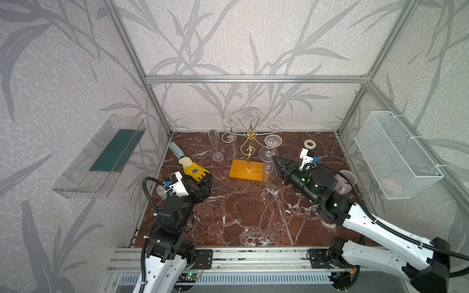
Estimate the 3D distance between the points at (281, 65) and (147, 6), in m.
0.638
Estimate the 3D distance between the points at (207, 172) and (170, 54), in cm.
62.9
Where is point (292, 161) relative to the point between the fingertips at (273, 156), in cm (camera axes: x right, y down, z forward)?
5.6, 1.4, -4.8
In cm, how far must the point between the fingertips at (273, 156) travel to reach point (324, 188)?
22.0
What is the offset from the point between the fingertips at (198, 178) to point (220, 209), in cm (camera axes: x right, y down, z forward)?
6.2, 18.4, 16.3
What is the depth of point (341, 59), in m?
0.916
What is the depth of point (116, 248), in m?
0.778
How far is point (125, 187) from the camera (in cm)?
85.0
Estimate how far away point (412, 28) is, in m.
0.743
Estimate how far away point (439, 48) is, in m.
0.641
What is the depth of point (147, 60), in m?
0.902
